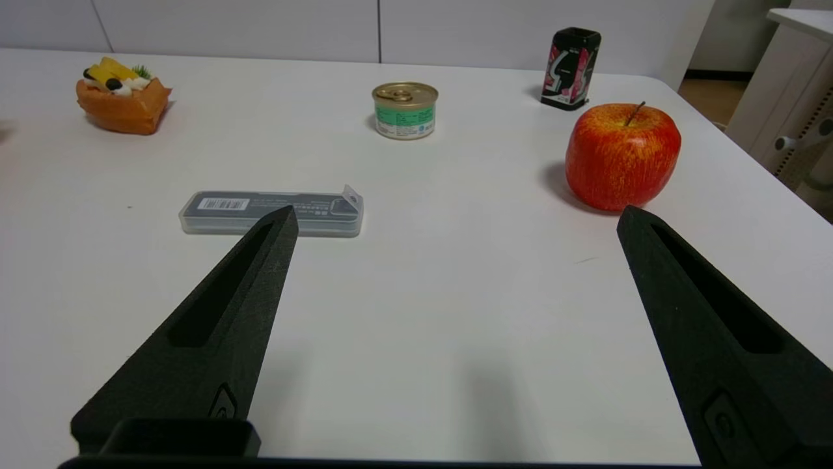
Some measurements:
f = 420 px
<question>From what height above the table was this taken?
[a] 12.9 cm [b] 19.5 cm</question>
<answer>b</answer>
